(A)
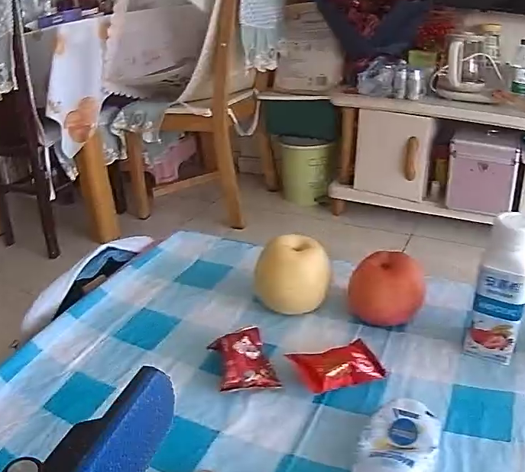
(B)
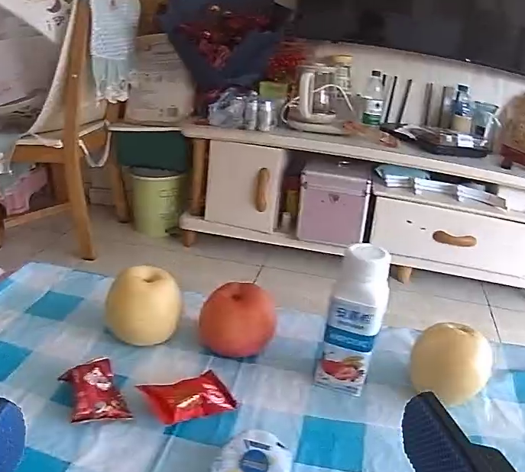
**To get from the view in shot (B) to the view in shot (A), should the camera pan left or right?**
Left

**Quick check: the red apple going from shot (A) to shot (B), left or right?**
Left

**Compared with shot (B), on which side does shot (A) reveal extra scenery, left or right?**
Left

